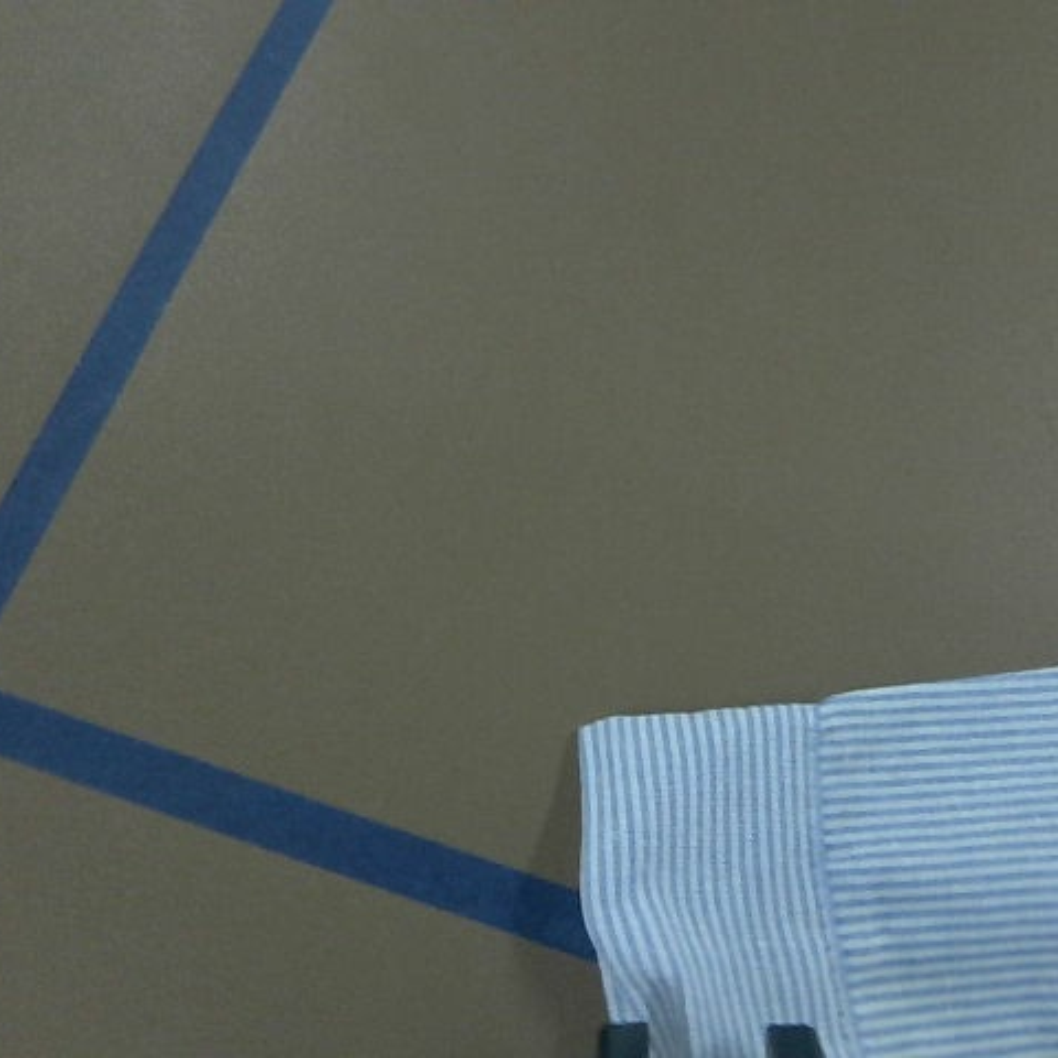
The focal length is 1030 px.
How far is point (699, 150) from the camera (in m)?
0.226
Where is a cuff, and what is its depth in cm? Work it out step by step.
Location: (704, 860)
Opposite edges: (583, 903), (813, 877)
Size in pixels = √((813 - 583)² + (903 - 877)²) = 231 px
True size ≈ 3.9 cm
Distance from the camera = focal length · true size / size in pixels = 1030 · 3.9 / 231 = 17.4 cm
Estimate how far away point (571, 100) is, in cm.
22.7
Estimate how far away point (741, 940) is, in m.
0.169
